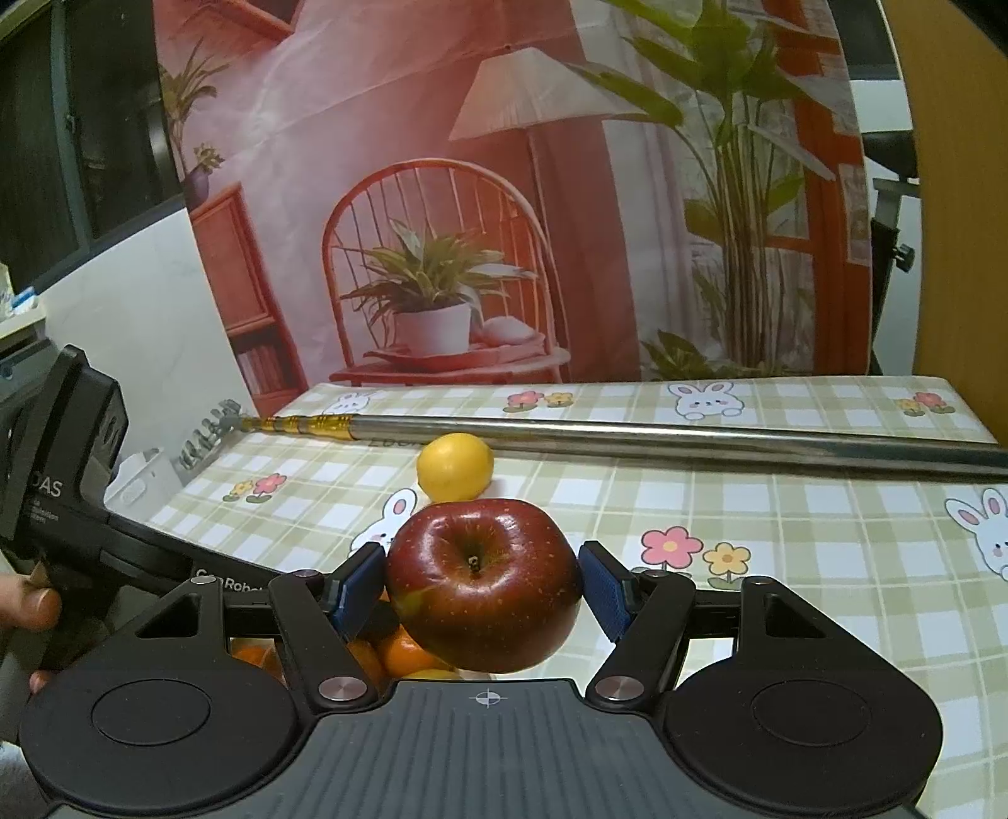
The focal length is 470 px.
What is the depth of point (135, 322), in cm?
115.2
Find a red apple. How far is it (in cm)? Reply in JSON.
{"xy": [484, 583], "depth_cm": 11.6}
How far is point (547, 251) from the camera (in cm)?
65.5
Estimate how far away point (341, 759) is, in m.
0.04
